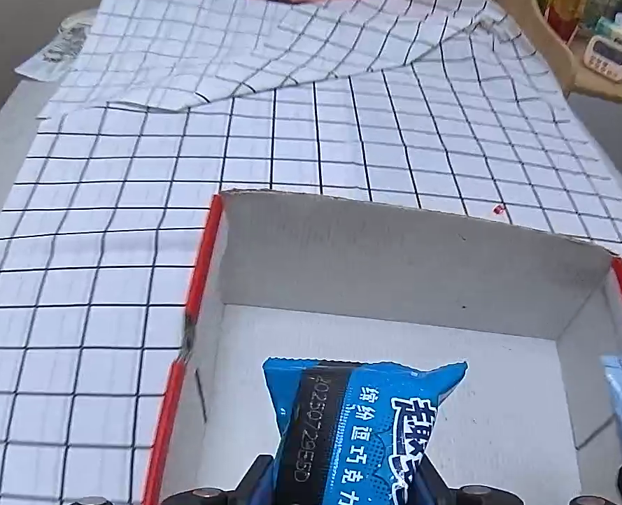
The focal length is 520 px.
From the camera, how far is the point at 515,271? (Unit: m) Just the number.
0.354
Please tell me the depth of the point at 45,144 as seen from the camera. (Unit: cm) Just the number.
51.5
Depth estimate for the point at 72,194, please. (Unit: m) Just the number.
0.472
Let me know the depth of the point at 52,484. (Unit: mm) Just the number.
287
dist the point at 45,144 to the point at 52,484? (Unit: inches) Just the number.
14.7
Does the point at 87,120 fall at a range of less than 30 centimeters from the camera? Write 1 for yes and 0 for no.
0
